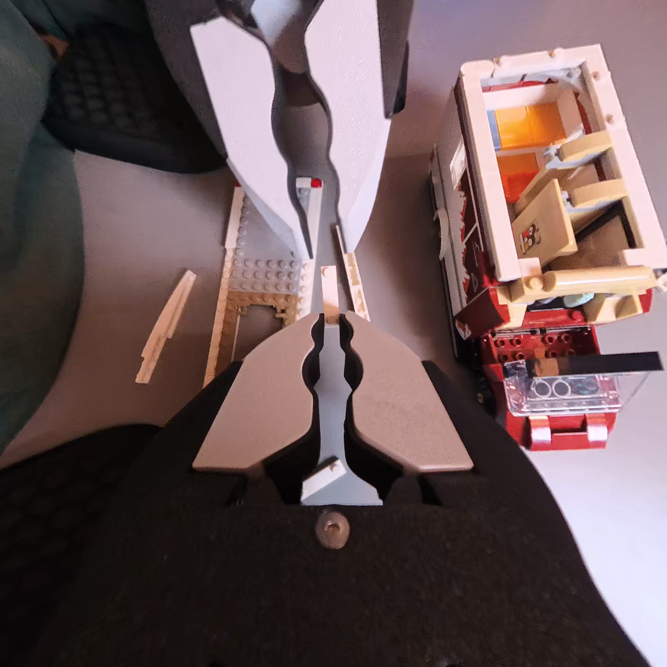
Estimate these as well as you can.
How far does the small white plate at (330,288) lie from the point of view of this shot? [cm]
14.6 centimeters.
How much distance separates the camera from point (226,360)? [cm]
18.2 centimeters.
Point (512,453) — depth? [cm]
6.6 centimeters.
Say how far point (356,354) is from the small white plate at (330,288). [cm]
5.7 centimeters.
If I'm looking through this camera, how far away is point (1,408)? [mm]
170 millimeters.
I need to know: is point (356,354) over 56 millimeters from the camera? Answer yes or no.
Yes.
